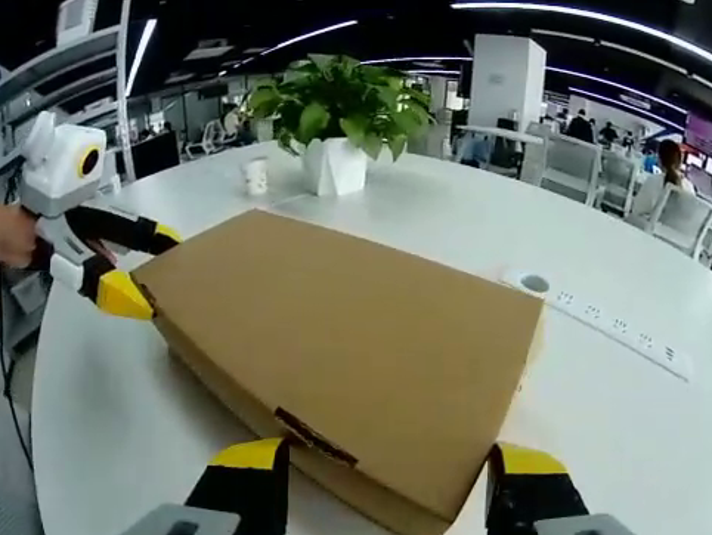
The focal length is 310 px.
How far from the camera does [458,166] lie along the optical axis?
978 millimetres

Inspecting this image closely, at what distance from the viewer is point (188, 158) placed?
431.8 centimetres

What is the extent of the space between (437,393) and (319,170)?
574 millimetres

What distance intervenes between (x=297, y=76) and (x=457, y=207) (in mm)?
394

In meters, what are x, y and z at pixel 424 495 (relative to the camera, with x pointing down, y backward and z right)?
(0.071, -0.077, 0.020)

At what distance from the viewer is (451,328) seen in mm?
143

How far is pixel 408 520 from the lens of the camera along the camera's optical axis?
87 millimetres

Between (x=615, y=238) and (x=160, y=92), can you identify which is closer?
(x=615, y=238)

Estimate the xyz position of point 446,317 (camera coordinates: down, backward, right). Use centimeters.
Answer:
(2.5, -15.1, 4.6)

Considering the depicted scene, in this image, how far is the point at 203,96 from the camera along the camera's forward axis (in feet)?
17.421

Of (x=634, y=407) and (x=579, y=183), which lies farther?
(x=579, y=183)

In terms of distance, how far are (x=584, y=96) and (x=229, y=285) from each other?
23.940 feet

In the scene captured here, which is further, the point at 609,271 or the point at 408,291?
the point at 609,271

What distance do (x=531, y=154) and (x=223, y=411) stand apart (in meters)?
3.170

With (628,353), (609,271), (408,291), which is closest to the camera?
(408,291)

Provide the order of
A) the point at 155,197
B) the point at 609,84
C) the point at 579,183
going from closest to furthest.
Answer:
the point at 155,197
the point at 579,183
the point at 609,84

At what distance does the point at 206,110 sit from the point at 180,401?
22.980 ft

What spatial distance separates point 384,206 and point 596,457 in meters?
0.531

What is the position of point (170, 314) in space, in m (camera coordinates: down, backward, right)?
(0.025, -0.166, -0.115)

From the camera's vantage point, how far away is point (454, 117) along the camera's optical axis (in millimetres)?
5172

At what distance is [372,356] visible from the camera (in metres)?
0.130

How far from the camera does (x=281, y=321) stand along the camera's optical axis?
0.153m

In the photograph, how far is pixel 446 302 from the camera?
160 mm
